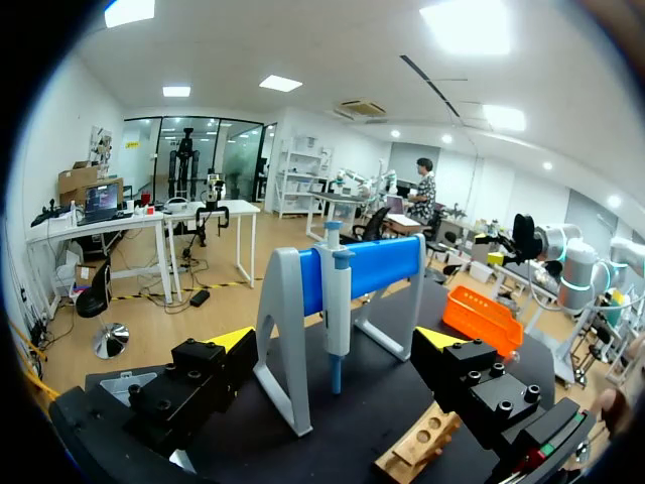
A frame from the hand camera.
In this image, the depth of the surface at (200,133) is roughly 3.90m.
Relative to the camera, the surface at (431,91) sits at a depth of 2.09m.
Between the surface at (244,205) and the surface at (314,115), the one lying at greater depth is the surface at (314,115).
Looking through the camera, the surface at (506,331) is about 0.42m away.
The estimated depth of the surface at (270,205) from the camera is 4.73m.
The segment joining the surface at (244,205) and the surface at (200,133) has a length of 4.14m.
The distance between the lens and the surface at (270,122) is 4.58m.
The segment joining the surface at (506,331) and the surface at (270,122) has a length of 5.85m.
